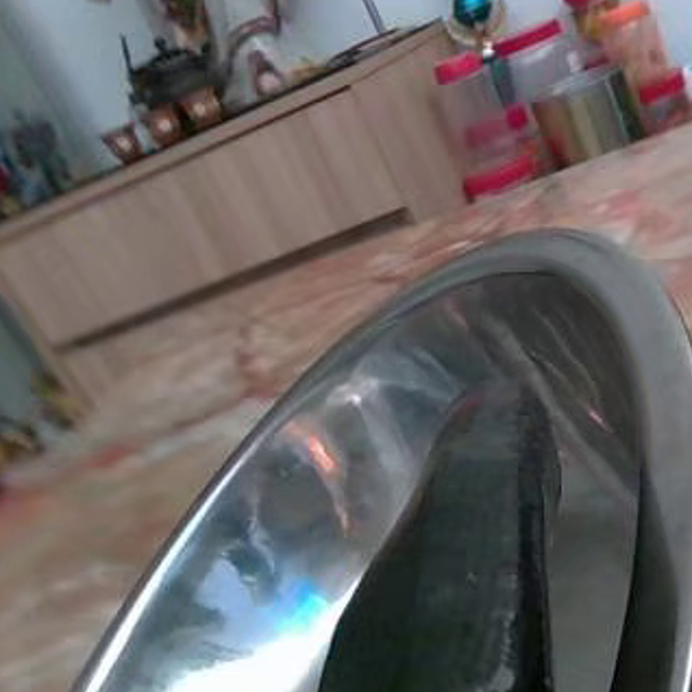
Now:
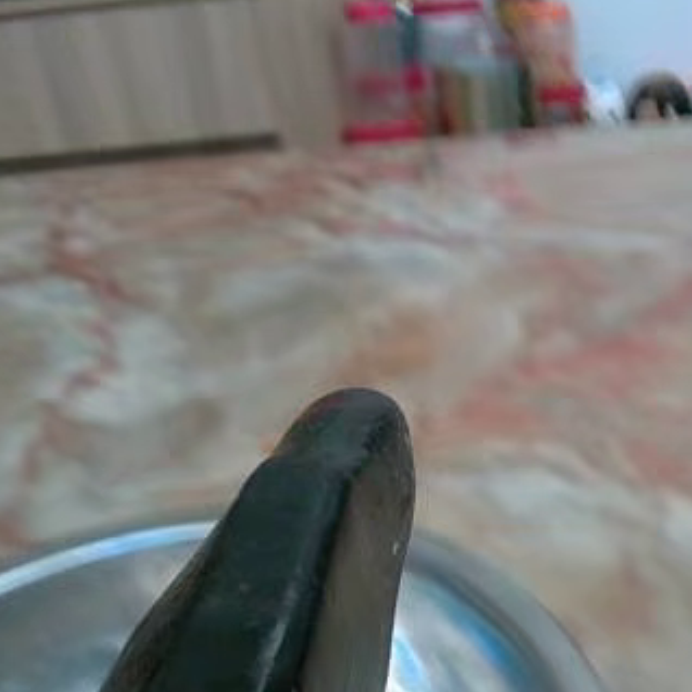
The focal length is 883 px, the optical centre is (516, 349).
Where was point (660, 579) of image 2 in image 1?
out of view
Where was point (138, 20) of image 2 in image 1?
[261, 143]
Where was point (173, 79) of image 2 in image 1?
[303, 186]
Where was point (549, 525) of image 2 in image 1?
out of view
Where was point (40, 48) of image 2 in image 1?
[186, 192]
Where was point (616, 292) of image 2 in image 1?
out of view
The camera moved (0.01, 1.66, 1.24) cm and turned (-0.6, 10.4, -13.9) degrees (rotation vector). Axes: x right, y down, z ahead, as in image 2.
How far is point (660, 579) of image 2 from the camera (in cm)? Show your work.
Same point in image 1: out of view, so can't triangulate
Depth by eye ≈ 24.2 cm
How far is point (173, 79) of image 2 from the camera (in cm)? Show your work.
Same point in image 1: (303, 186)
Lens distortion: small
Corrected for the turn = (303, 186) rotated by (0.6, -10.4, 13.9) degrees = (175, 97)
Shift in y = 97 - 79 = 18 px
Pixels from centre = 97 - 349 = -252 px
Depth = (focal length × move down - pixels from centre × move ahead) / shift = (883 × 1.66 - (-252) × 1.24) / 18 = (1465.78 - (-312.48)) / 18 = 1778.26 / 18 = 98.8 cm
